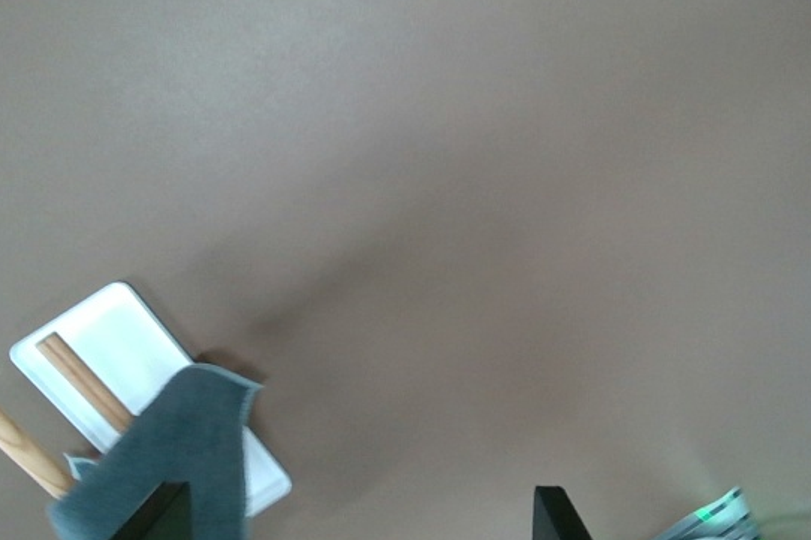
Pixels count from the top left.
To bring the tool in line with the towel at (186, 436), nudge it left.
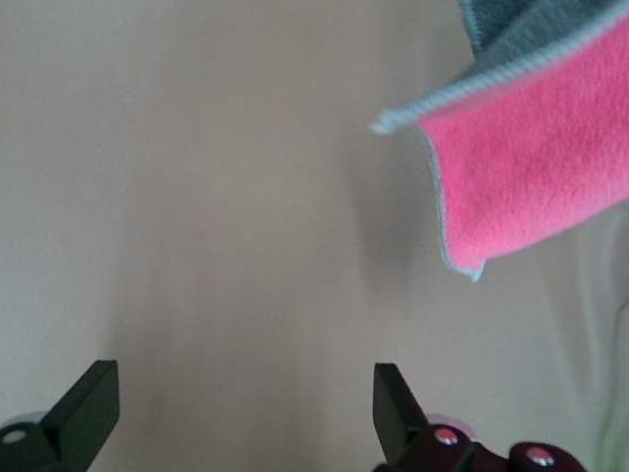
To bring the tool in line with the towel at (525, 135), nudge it right.
